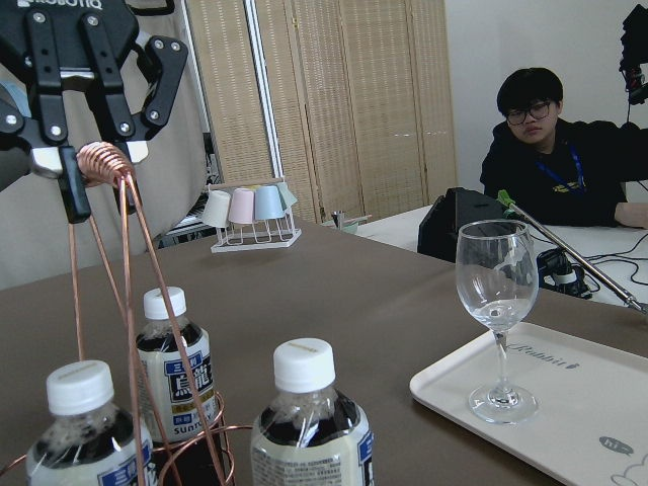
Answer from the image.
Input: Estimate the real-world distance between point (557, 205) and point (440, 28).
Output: 1560 mm
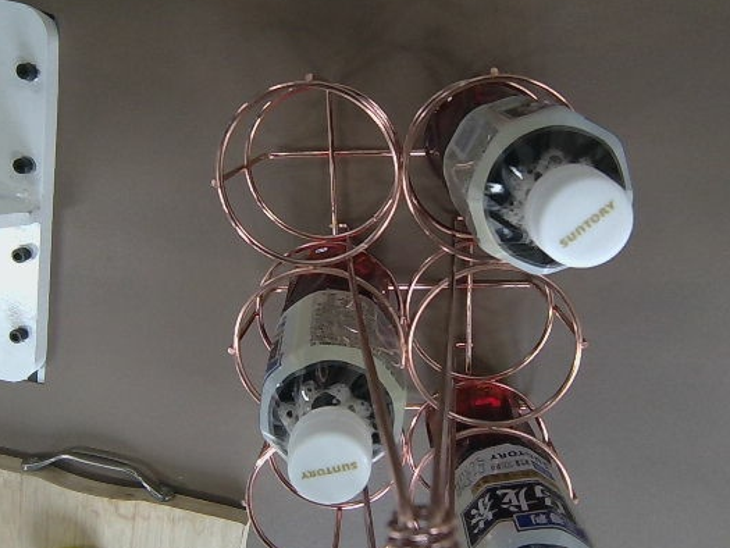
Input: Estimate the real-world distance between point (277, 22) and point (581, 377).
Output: 301 mm
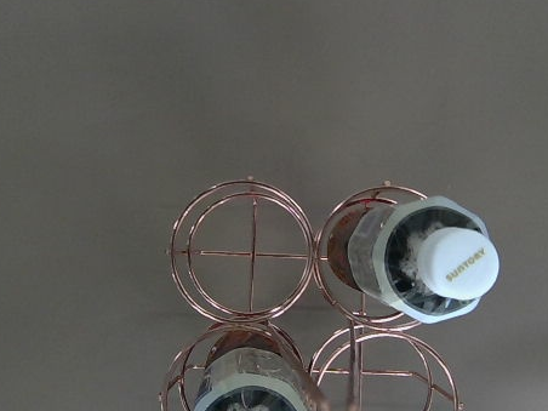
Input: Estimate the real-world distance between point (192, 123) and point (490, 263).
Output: 332 mm
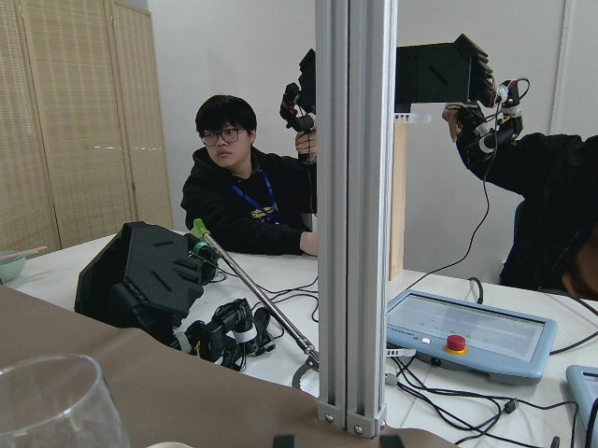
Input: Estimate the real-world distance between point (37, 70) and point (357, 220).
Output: 1919 mm
